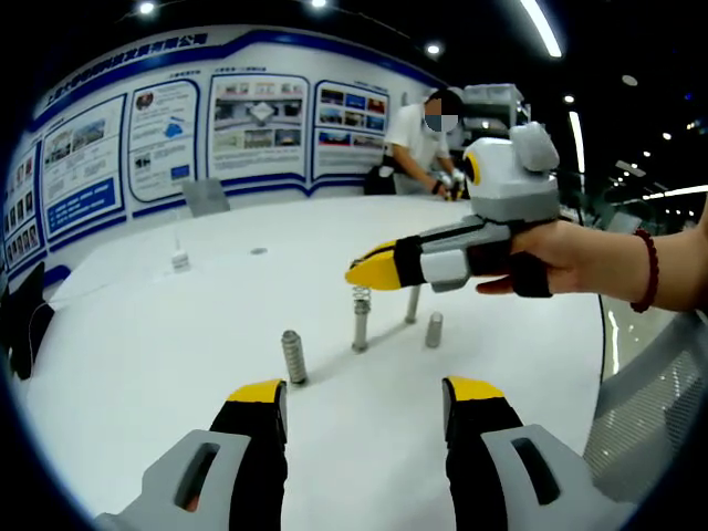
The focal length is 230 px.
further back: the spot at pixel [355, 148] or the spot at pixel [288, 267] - The spot at pixel [355, 148]
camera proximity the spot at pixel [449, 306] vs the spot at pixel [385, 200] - The spot at pixel [449, 306]
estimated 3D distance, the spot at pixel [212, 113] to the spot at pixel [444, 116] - 181.6 centimeters
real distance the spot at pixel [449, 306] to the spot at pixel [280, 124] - 220.3 centimeters
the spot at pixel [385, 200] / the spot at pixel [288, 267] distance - 89.7 centimeters
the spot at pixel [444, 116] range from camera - 115.2 centimeters
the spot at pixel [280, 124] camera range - 177.1 centimeters
